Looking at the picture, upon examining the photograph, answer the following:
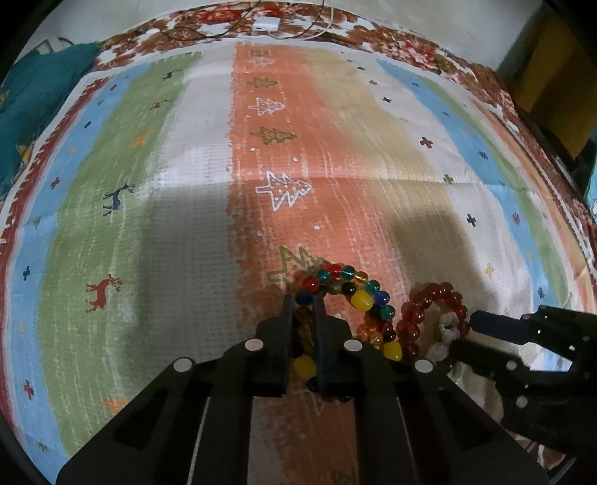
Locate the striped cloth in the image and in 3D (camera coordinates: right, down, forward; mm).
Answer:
(186, 186), at (-91, -47, 160)

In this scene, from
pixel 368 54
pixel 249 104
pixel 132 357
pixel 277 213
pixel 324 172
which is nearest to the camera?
pixel 132 357

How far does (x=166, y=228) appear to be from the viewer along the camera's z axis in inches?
5.58

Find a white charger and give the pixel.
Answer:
(267,24)

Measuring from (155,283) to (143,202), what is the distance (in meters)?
0.07

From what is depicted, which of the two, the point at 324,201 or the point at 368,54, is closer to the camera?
the point at 324,201

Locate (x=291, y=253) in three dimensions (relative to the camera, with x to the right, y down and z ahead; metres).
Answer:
(-0.007, 0.004, 0.151)

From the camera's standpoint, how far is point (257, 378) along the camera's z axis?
0.07 metres

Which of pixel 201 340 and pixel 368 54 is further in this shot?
pixel 368 54

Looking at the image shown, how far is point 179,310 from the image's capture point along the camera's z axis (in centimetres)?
12.1

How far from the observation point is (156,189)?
0.15m

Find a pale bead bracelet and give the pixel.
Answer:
(446, 331)

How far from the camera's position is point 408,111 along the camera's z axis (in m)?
0.28

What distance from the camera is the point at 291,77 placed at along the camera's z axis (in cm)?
27.1

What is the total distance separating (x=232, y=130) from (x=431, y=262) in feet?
0.71

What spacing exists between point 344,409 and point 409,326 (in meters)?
0.07

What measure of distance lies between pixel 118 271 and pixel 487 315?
0.27 meters

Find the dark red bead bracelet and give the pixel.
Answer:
(433, 302)

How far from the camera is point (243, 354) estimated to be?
74 mm

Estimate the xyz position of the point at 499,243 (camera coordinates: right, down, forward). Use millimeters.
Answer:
(229, -4, 194)

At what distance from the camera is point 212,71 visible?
0.838 ft

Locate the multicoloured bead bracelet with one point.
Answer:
[358,298]
